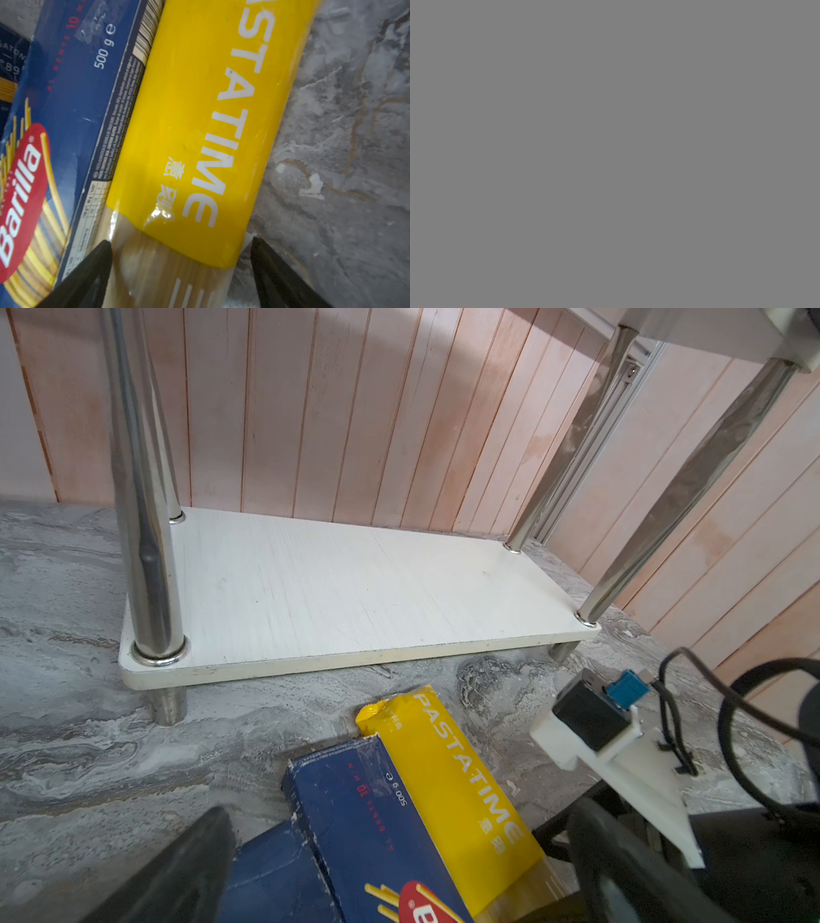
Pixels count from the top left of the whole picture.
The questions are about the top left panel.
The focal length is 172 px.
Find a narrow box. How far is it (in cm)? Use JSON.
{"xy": [65, 120], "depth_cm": 9.0}
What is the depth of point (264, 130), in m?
0.08
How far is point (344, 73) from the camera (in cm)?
9.5
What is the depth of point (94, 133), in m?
0.09
